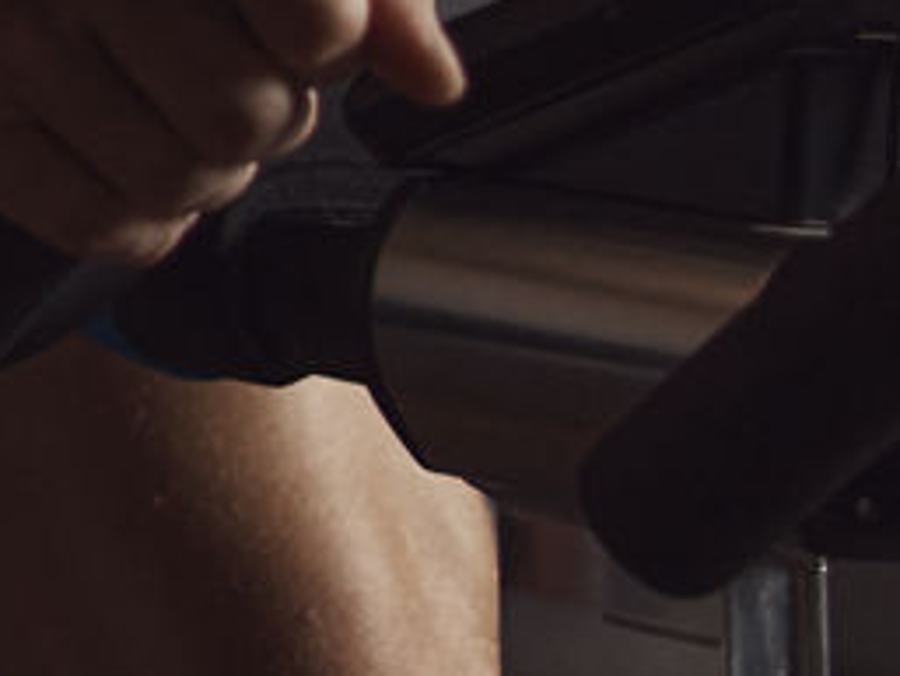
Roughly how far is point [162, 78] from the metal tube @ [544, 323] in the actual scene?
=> 0.17 metres
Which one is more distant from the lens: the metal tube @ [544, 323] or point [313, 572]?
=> point [313, 572]
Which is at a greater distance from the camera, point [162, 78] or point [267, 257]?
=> point [267, 257]
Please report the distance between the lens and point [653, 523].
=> 1.29 metres
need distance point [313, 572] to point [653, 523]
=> 0.84 metres
